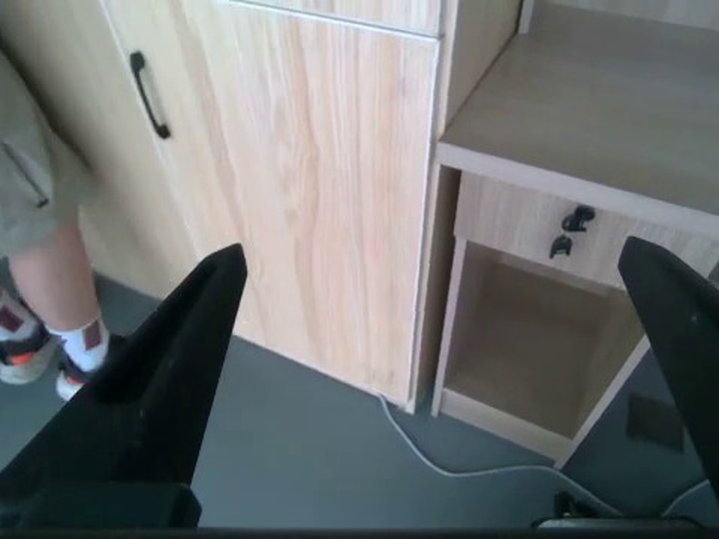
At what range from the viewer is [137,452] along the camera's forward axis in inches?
3.13

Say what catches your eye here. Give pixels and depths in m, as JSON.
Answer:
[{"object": "cupboard door", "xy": [310, 195], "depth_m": 0.712}, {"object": "floor", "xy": [325, 434], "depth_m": 1.082}]

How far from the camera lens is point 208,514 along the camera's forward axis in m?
0.980

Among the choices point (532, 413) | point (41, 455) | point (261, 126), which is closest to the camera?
point (41, 455)

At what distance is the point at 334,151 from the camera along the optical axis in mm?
634

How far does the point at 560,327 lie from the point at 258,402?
27.96 inches

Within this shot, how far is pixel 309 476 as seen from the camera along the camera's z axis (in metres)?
1.025

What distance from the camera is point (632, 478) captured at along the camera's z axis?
983 millimetres

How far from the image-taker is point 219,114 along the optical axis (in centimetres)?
68.4

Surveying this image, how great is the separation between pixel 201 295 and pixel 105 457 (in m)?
0.041

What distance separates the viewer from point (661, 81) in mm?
630

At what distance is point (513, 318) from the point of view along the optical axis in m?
1.092

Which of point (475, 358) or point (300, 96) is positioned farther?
point (475, 358)

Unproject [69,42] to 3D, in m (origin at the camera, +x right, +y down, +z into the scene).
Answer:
(-0.416, -0.326, 0.728)

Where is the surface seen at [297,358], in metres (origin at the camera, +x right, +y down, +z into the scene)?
(-0.139, 0.202, 1.106)

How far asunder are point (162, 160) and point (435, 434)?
773mm

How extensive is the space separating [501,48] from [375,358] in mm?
578

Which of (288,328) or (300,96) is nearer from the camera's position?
(300,96)
